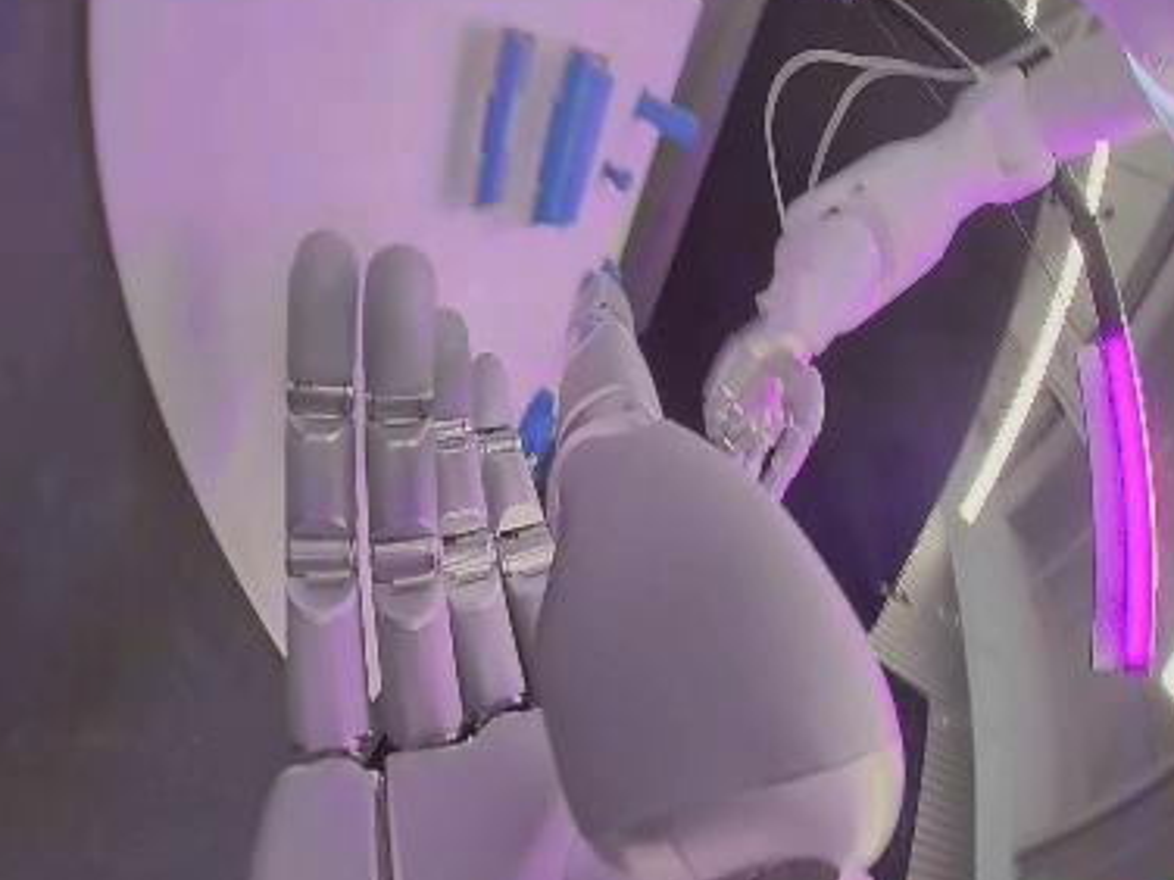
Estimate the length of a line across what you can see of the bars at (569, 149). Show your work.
True size ≈ 6.4 cm
Edge pixels: (551, 223), (593, 56)
Size in the image = √((593 − 551)² + (223 − 56)²) = 172 px
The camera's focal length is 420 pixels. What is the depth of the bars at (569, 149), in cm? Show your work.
Distance = focal length × true size ÷ size in the image = 420 × 6.4 ÷ 172 = 15.6 cm
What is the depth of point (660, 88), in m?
0.275
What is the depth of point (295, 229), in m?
0.089
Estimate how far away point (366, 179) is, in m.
0.104
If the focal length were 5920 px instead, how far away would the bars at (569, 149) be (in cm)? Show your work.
Distance = focal length × true size ÷ size in the image = 5920 × 6.4 ÷ 172 = 220.3 cm
